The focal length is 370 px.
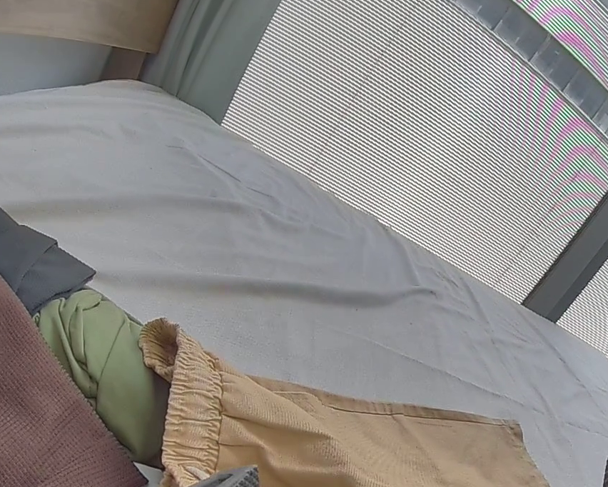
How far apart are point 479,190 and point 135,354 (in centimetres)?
122.3

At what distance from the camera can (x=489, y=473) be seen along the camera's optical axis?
0.33 metres

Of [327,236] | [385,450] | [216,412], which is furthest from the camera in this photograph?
[327,236]

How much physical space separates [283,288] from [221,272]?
0.275 ft

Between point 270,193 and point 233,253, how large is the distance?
12.91 inches

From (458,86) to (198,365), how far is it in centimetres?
118.4

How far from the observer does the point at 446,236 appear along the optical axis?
1.26m

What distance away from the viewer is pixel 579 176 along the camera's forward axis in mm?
1130

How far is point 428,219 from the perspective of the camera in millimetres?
1248

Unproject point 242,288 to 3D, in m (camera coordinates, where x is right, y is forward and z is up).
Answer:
(-0.074, 0.450, -0.052)

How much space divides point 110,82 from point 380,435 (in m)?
0.97

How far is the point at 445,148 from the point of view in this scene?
1163mm

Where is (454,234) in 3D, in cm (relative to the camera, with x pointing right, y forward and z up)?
(53.6, 126.0, 3.9)

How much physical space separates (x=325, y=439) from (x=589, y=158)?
1444mm

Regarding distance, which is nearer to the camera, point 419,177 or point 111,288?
point 111,288

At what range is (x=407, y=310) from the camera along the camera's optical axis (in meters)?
0.62

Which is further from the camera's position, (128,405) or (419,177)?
(419,177)

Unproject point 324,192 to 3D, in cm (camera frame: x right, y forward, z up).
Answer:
(5.5, 106.9, 14.5)

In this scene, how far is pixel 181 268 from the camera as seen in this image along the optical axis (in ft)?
1.40

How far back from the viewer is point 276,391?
32.7cm

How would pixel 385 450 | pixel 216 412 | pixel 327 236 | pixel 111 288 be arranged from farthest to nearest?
pixel 327 236 → pixel 111 288 → pixel 385 450 → pixel 216 412

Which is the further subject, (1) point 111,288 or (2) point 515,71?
(2) point 515,71

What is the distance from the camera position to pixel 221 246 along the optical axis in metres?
0.51
